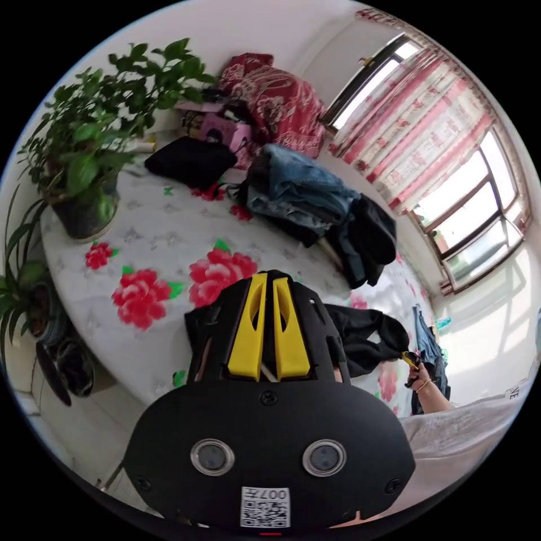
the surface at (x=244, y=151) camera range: 58.6 centimeters
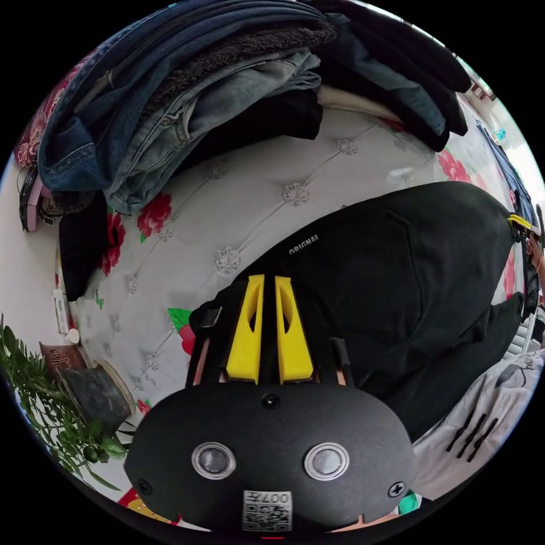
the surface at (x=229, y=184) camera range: 17.1 centimeters
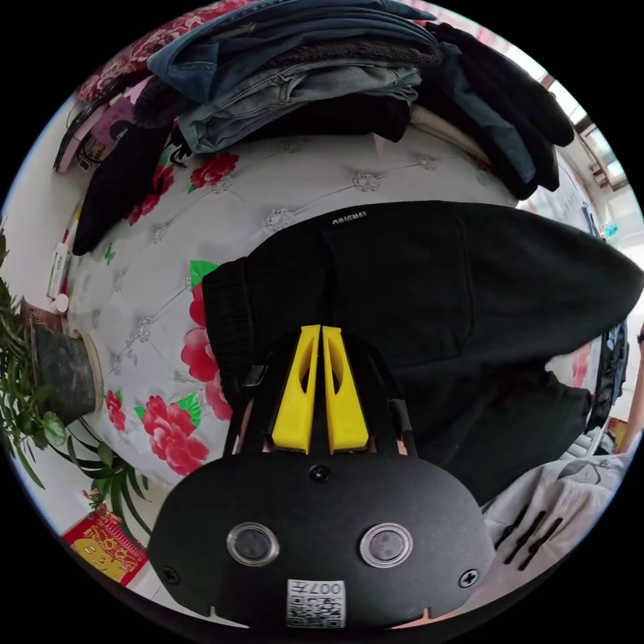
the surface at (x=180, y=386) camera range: 17.1 centimeters
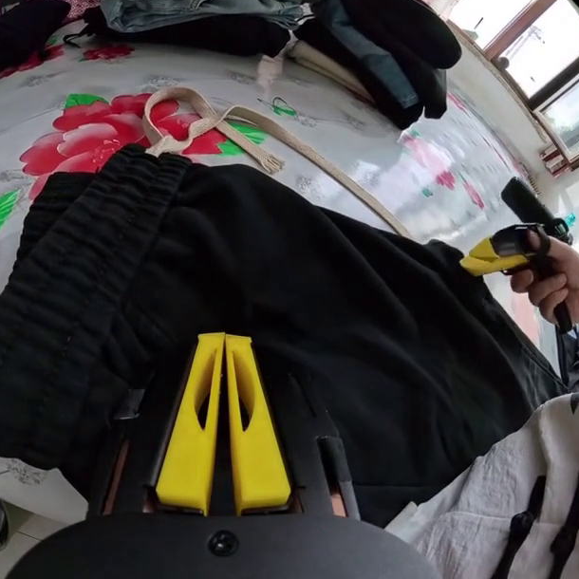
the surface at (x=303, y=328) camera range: 16.7 centimeters
